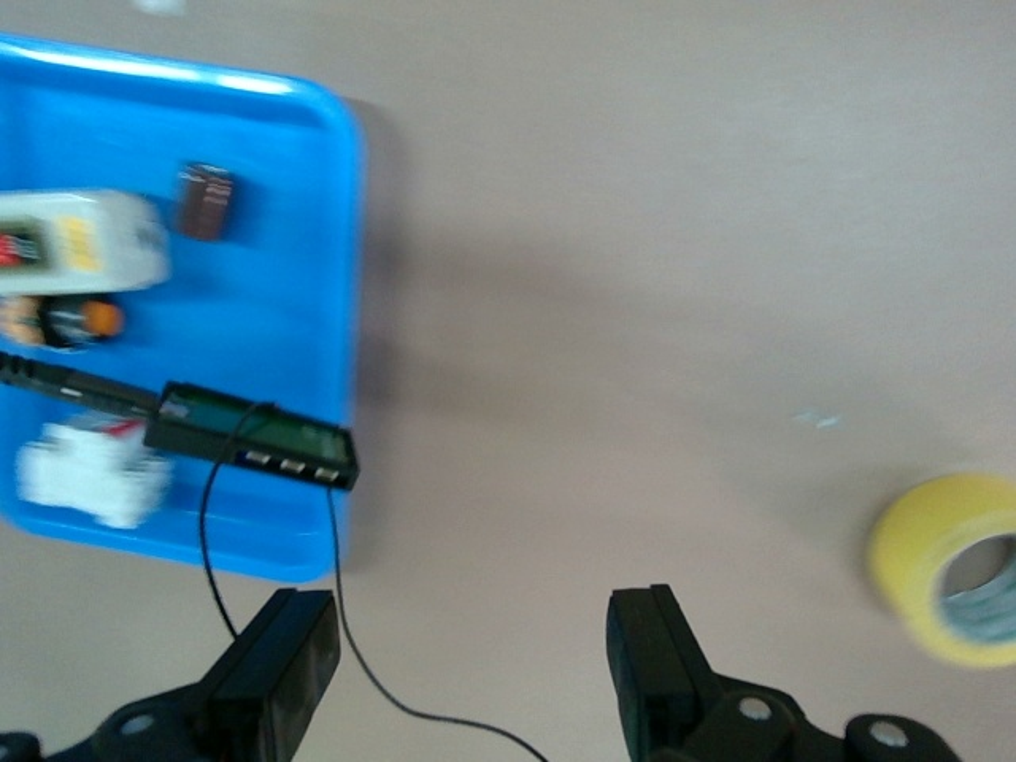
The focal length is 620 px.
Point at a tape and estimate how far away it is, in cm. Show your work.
Pixel: (954, 511)
Opposite edges: (942, 478), (942, 658)
Size in the image = 658 - 478 = 180 px
Physical size ≈ 11.6 cm
Depth = focal length * physical size / size in the image = 620 * 11.6 / 180 = 40.0 cm
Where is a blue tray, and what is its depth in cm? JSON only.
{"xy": [251, 318], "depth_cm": 41.4}
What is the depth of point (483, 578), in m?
0.459
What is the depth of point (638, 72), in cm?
34.5
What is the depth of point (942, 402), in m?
0.384
